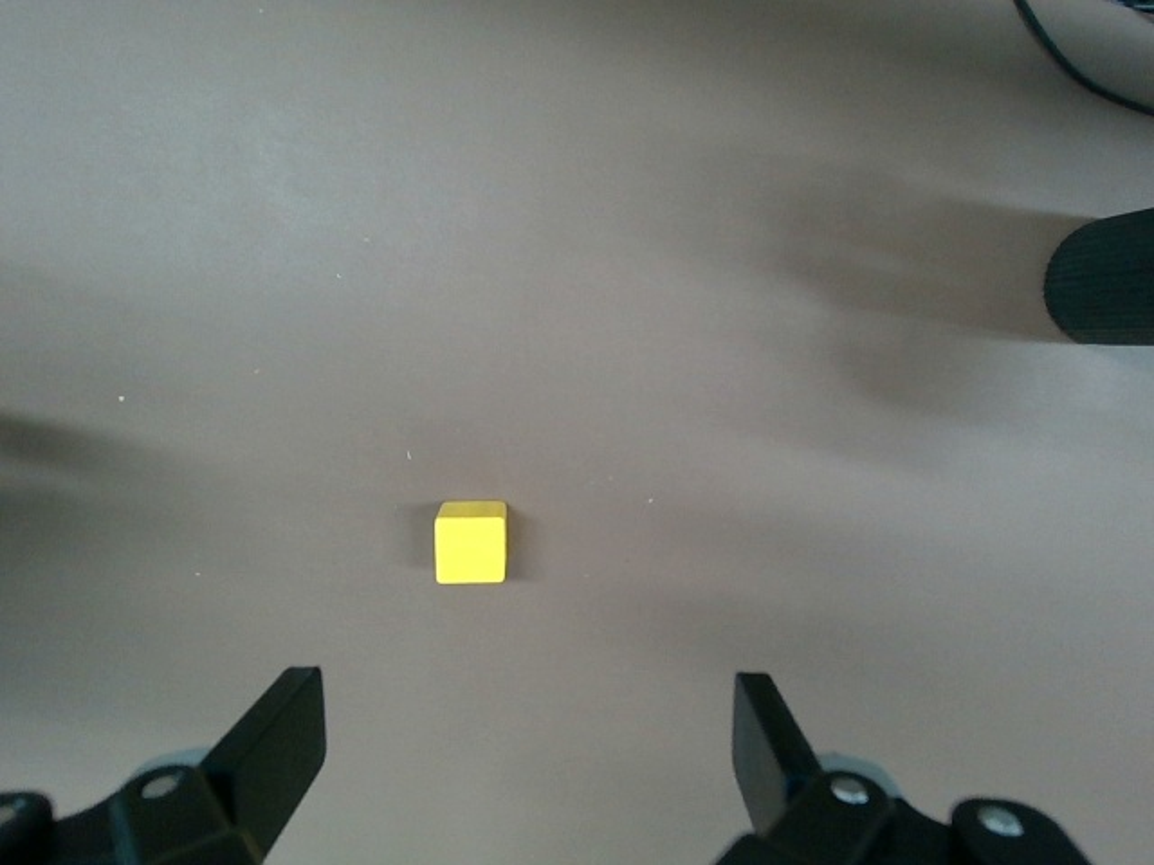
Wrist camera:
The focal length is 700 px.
What gripper opening do I need for the block (inches)?
Answer:
~2.1 inches
Checking: how far is the block from my camera right now (inches)?
Answer:
~19.8 inches
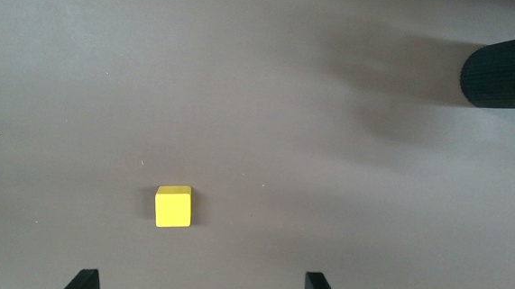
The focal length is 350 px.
What gripper opening do I need for the yellow block (inches)?
Answer:
~2.1 inches
Checking: how far is the yellow block from my camera right now (inches)?
Answer:
~19.8 inches
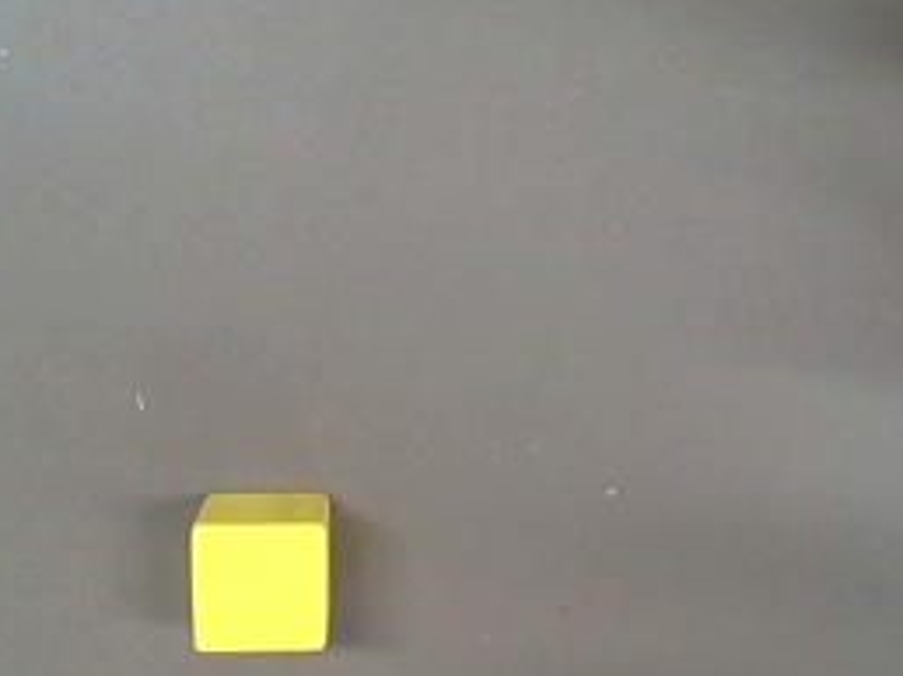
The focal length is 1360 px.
Checking: how far is the block from my camera right now (inches)?
Answer:
~19.7 inches
